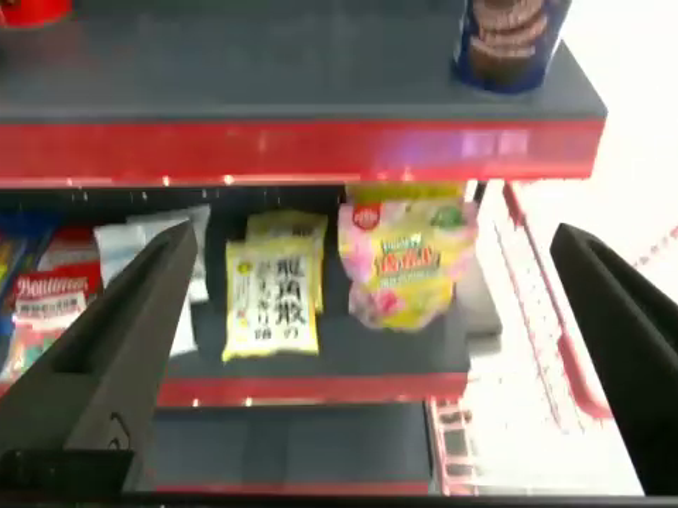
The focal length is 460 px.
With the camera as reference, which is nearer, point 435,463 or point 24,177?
point 24,177

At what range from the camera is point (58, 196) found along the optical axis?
29.37 inches

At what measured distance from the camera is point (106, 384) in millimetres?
72

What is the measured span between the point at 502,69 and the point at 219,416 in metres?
0.879

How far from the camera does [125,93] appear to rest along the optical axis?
303 mm

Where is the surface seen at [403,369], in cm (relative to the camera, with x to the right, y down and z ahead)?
(8.6, 15.5, 62.5)

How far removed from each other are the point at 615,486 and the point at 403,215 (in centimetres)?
89.4

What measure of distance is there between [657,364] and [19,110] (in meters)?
0.352

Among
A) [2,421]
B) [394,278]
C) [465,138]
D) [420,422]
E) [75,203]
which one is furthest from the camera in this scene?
[420,422]

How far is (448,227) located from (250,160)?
0.319 meters

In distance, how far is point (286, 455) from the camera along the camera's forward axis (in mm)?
921

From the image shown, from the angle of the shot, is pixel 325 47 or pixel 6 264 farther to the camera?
pixel 6 264

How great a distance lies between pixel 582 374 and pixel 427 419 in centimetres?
61.7

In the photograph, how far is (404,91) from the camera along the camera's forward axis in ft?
0.985

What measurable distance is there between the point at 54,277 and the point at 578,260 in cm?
72.3

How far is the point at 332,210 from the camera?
30.58 inches

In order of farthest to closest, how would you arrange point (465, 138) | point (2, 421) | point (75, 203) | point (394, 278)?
1. point (75, 203)
2. point (394, 278)
3. point (465, 138)
4. point (2, 421)

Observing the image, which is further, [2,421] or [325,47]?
[325,47]

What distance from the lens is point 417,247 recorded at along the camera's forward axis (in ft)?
1.845

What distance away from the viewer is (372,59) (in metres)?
0.327

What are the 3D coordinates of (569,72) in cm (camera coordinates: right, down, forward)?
(15.6, -12.3, 31.4)

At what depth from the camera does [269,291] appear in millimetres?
663

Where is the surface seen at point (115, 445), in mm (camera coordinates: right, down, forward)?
(-37, 32, 76)
